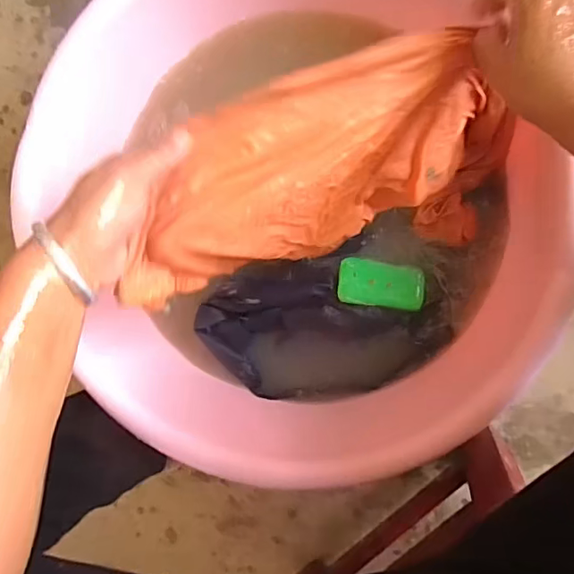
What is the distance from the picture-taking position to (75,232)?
12.52 inches

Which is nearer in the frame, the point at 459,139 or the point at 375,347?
the point at 459,139

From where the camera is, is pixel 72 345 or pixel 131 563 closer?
pixel 72 345

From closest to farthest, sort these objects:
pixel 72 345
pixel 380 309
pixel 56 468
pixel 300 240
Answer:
pixel 72 345 → pixel 300 240 → pixel 56 468 → pixel 380 309

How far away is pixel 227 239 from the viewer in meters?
0.384

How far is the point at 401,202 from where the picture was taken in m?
0.518

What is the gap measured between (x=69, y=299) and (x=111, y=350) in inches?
9.50

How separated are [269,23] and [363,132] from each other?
312 millimetres

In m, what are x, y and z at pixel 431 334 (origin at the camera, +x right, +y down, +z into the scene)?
(0.170, 0.055, 0.582)

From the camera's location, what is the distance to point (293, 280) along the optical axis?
60.2cm

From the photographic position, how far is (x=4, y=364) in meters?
0.299

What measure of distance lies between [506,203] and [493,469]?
29.5 cm

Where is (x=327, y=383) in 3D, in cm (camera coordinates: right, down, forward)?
(5.1, 11.4, 61.4)

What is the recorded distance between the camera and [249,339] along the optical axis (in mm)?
624

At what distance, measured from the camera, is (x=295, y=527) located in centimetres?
74.9

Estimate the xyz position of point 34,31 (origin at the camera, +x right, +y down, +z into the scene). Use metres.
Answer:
(-0.381, -0.388, 0.763)

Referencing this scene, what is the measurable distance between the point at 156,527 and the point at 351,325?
448 mm

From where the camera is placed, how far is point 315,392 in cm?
62.2

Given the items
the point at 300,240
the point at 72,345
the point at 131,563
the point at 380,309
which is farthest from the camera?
the point at 131,563

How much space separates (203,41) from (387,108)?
33.1 centimetres

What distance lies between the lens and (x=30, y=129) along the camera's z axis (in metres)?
0.544

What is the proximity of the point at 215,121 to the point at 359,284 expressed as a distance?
289mm

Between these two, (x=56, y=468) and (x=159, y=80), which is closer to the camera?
(x=56, y=468)
